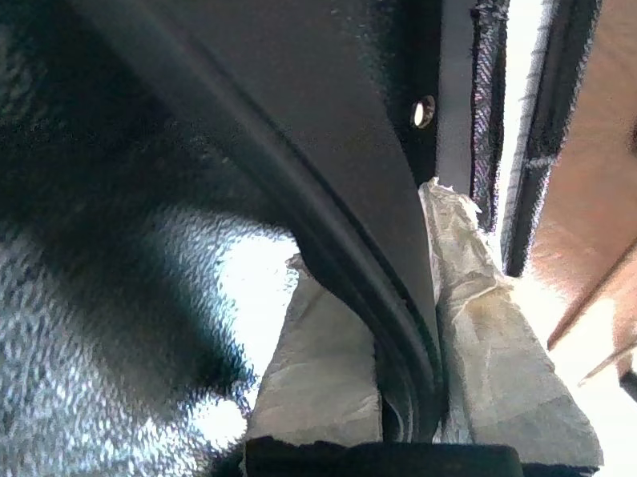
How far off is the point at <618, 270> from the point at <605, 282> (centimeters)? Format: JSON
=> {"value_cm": 2.0}
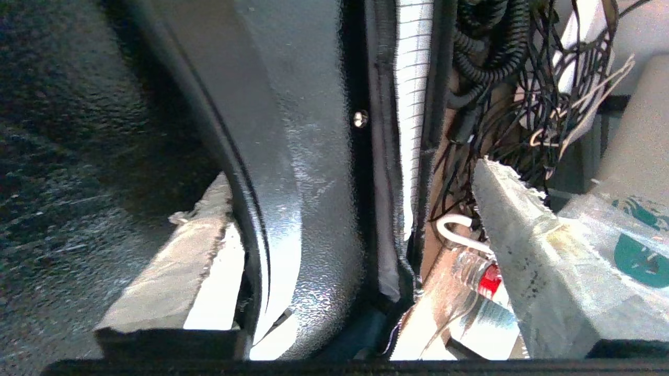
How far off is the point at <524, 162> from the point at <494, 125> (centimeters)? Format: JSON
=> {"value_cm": 10.7}
